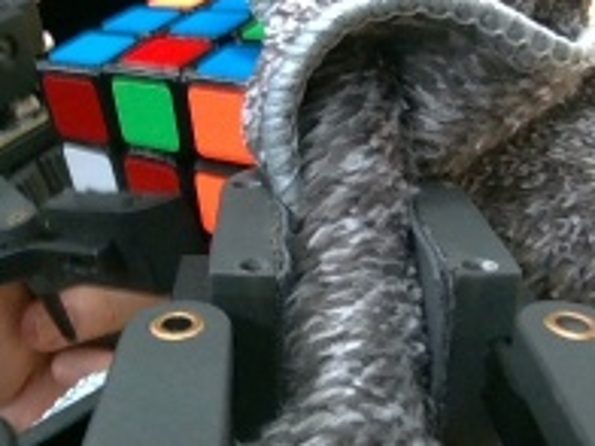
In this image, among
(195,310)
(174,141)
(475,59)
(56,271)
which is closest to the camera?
(195,310)

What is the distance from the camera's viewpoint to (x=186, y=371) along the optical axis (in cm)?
6.2

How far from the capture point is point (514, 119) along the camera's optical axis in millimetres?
97

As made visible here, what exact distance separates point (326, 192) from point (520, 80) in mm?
33

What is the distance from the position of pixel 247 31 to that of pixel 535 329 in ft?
0.30

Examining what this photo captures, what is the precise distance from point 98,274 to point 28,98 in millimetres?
92

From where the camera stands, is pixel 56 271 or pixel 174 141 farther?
pixel 56 271

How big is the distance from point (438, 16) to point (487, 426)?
0.170 feet

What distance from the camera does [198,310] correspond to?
2.79 inches

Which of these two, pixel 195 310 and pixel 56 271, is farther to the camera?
pixel 56 271

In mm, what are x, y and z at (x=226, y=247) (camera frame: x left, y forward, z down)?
(9, 79, 3)

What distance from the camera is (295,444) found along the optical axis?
0.239 feet

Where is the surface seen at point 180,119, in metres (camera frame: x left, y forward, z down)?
(0.022, 0.125, -0.020)

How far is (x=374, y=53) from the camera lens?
9.3 cm

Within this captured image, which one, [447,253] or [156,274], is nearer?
[447,253]

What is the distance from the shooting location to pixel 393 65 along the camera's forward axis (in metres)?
0.09

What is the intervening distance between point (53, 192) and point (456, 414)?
160mm

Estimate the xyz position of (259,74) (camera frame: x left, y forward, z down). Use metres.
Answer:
(0.005, 0.090, -0.021)

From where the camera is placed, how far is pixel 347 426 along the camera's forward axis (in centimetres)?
7.3

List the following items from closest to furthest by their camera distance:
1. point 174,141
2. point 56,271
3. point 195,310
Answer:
1. point 195,310
2. point 174,141
3. point 56,271

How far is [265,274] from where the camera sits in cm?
7.4

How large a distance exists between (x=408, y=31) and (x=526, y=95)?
20mm

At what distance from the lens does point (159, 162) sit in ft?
0.44
